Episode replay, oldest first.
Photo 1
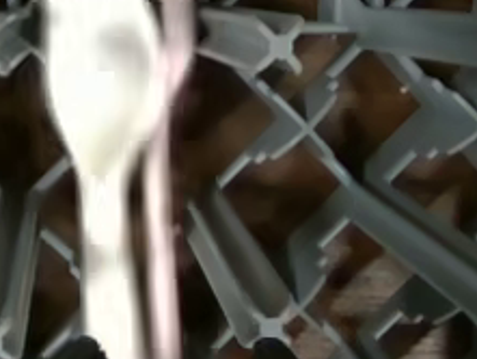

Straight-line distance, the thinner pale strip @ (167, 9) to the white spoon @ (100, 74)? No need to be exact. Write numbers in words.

two centimetres

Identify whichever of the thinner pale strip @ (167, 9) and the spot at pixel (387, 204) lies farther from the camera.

the spot at pixel (387, 204)

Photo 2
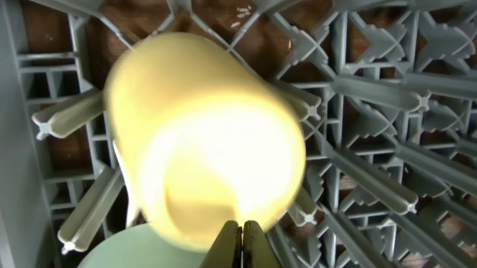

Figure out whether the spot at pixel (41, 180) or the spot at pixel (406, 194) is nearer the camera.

the spot at pixel (406, 194)

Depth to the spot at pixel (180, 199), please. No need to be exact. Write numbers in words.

eleven centimetres

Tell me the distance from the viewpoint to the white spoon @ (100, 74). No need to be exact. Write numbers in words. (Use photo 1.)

seventeen centimetres

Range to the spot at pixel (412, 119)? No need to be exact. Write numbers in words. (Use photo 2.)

twenty-three centimetres

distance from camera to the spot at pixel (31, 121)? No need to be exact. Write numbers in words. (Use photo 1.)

twenty centimetres

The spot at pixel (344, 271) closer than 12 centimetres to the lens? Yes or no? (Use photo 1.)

no

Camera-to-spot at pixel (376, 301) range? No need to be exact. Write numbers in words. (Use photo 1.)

twenty-five centimetres

